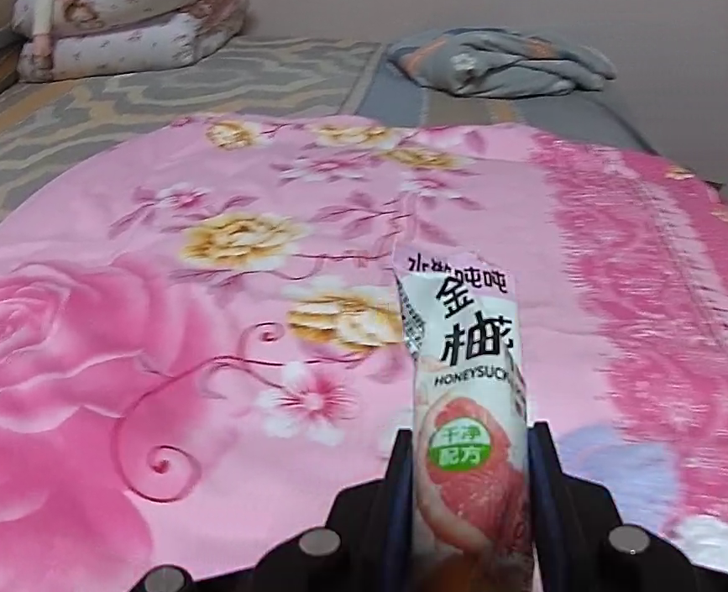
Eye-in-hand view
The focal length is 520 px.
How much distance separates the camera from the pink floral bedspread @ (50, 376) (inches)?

11.7 in

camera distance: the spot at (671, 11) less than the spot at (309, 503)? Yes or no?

no

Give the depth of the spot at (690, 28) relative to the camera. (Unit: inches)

48.1 in

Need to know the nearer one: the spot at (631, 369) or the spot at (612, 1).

the spot at (631, 369)

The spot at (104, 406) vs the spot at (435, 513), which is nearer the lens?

the spot at (435, 513)

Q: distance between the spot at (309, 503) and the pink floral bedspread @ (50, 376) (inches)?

7.6 in

